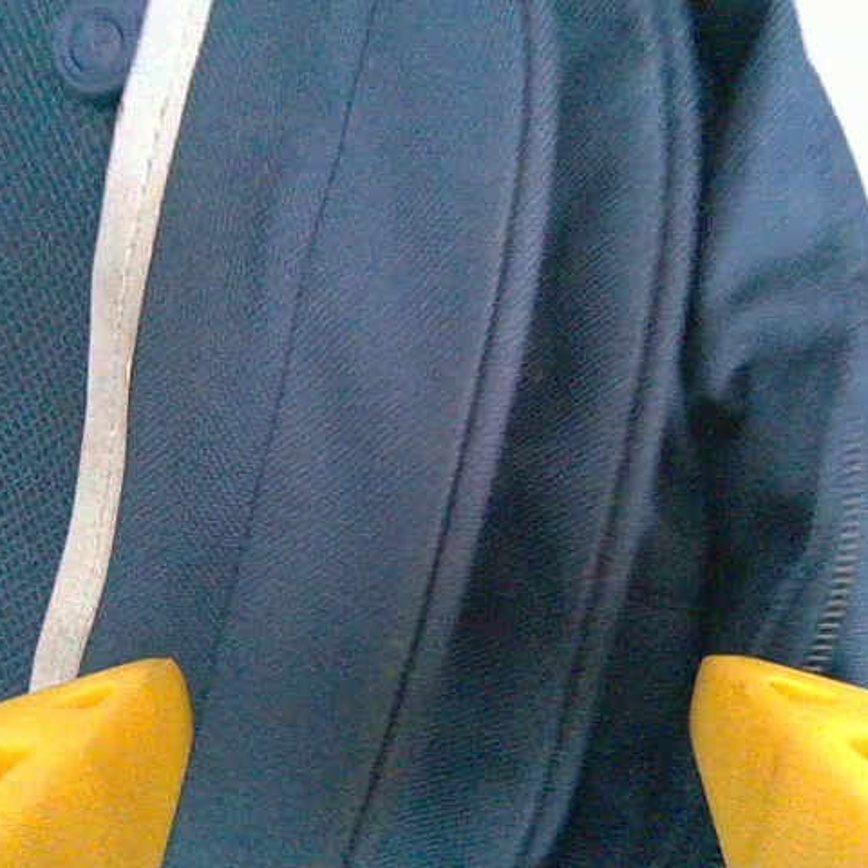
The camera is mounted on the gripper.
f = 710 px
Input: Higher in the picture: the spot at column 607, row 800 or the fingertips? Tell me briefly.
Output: In the picture, the fingertips appear higher than the spot at column 607, row 800.
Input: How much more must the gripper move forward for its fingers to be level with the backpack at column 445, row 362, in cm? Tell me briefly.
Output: 2.0 cm ahead.
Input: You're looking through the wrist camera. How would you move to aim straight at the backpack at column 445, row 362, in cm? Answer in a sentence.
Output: You'd go 0.0 cm to the right and 3.9 cm up.
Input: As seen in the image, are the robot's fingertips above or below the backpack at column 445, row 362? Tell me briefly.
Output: The robot's fingertips appear below the backpack at column 445, row 362 in the image.
